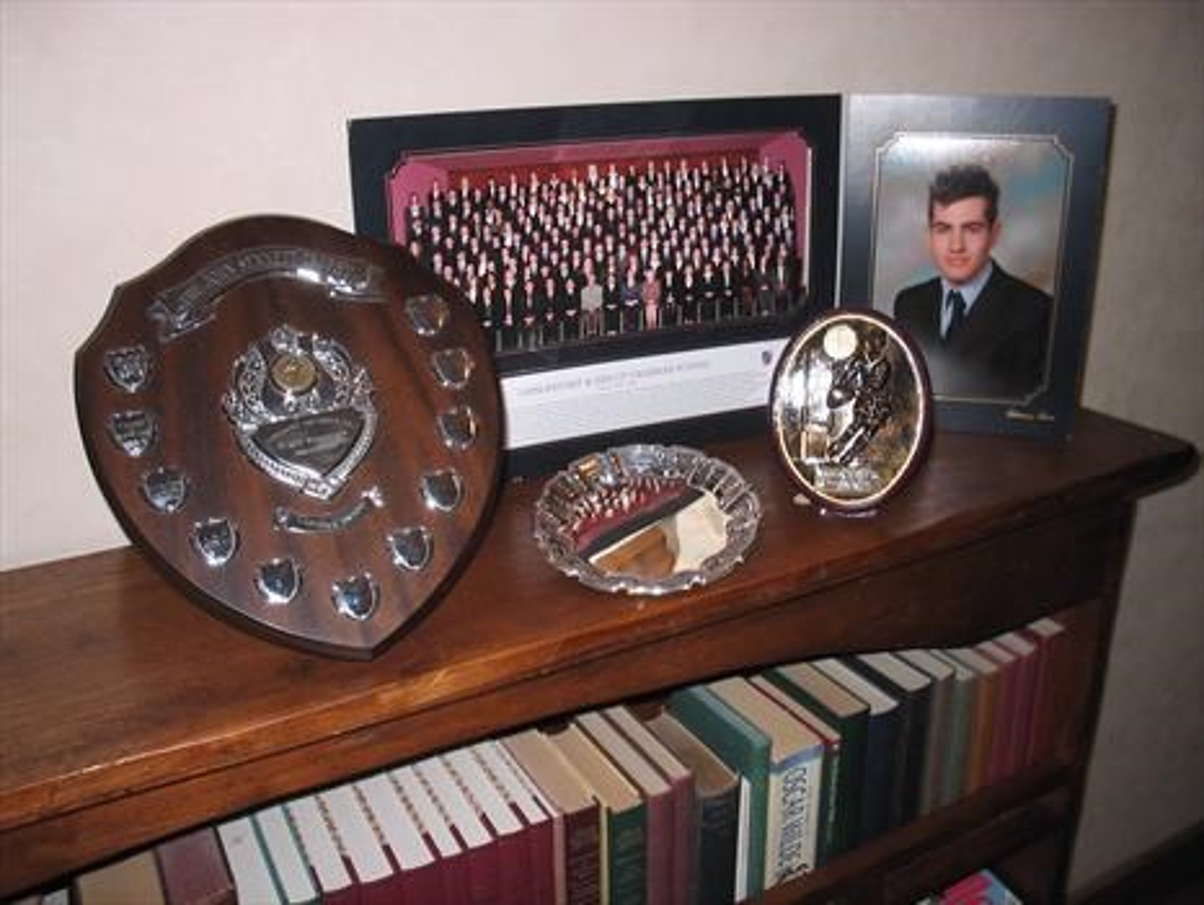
Between the dark wood shield located at (293, 430) and the black picture frame located at (634, 360), the distance is 295 mm.
From the viewpoint of this photo, the round silver plaque located at (851, 409) is 1084 mm away.
Measured point to point, the silver shield badge located at (301, 409) and the round silver plaque located at (851, 409) are 387 mm apart.
Between the dark wood shield and pixel (760, 71), the object deeper in the scene is pixel (760, 71).
The silver shield badge located at (301, 409) sits 949 mm from the camera.
The range from the camera to the black picture frame located at (634, 360) is 1140 mm.
A straight line from pixel (980, 371) to pixel (290, 6) would be 585 mm long.
When pixel (290, 6) and pixel (980, 371) are compared by camera distance, the farther is pixel (980, 371).
